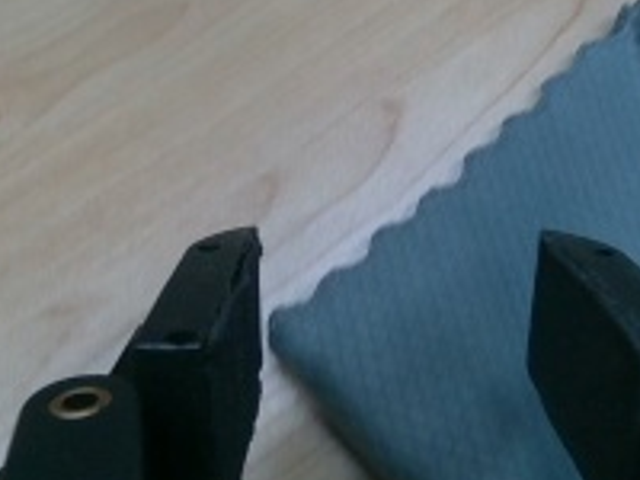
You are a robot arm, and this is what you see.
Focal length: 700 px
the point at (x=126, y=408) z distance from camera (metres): 0.067
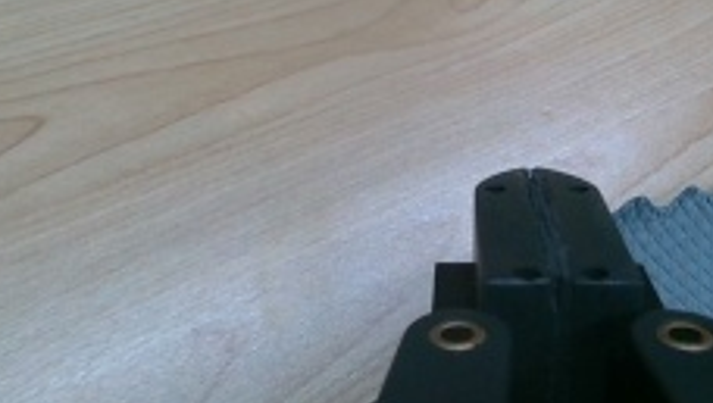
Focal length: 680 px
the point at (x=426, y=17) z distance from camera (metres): 0.173
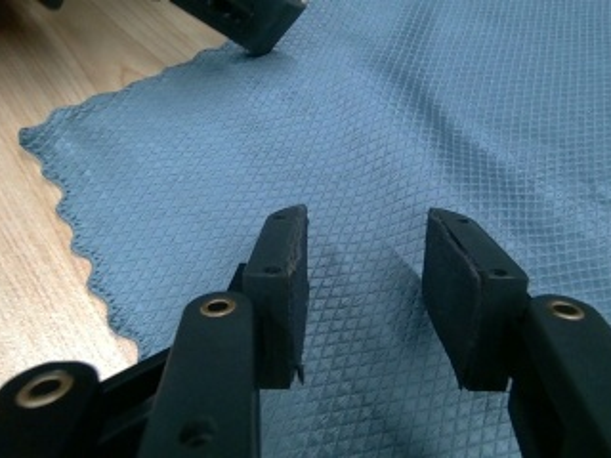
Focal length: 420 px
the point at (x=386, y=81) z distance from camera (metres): 0.152
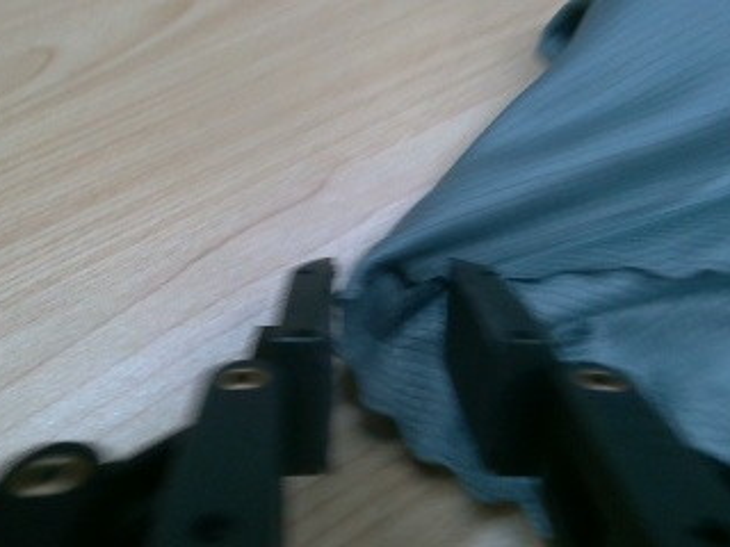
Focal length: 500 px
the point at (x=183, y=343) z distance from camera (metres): 0.118
